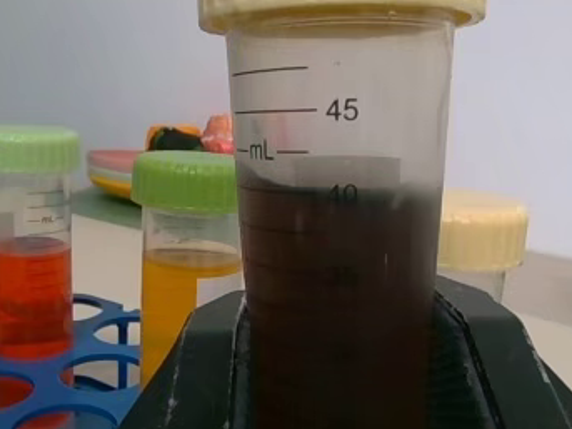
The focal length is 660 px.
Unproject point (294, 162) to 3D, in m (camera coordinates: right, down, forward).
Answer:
(0.001, -0.006, 0.074)

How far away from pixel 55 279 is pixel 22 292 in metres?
0.01

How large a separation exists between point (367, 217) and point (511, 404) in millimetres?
24

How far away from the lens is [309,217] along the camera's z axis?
74 mm

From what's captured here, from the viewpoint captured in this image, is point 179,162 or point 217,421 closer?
point 217,421

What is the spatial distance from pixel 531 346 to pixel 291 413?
29 mm

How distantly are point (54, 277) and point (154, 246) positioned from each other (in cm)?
5.7

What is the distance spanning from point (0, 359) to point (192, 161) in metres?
0.10

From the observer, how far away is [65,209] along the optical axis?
219 mm

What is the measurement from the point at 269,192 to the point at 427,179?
0.72 inches

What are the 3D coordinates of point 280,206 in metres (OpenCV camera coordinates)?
(-0.001, -0.001, 0.076)

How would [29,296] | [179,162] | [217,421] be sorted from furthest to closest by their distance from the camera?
[29,296] > [179,162] > [217,421]

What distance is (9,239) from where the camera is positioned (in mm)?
210

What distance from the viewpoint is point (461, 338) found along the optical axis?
7.6 centimetres

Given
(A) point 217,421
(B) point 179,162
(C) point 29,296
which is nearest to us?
(A) point 217,421

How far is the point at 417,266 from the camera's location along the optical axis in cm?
7.8

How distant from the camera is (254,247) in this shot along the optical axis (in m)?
0.08

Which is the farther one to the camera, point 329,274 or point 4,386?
point 4,386

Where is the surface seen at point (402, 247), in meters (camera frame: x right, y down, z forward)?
(0.013, 0.004, 0.076)

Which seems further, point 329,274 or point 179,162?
point 179,162

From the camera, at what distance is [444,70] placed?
0.254 ft

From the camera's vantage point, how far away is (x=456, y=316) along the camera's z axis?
80 millimetres

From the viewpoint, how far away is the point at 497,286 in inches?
5.66
